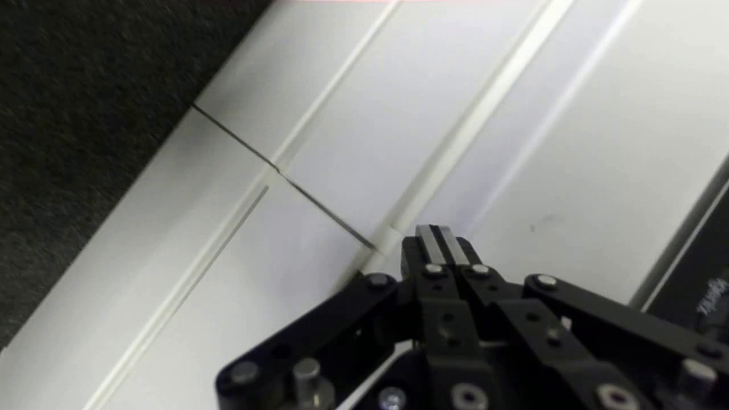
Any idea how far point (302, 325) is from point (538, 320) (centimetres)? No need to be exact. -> Best guess: 6 centimetres.
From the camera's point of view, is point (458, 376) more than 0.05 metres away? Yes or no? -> Yes
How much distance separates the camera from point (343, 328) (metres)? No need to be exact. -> The camera is 0.10 metres from point (343, 328).
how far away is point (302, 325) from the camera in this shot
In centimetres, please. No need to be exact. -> 10 centimetres or so.
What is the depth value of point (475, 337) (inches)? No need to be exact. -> It's about 4 inches away.
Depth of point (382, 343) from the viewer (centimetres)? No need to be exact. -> Maybe 12 centimetres.
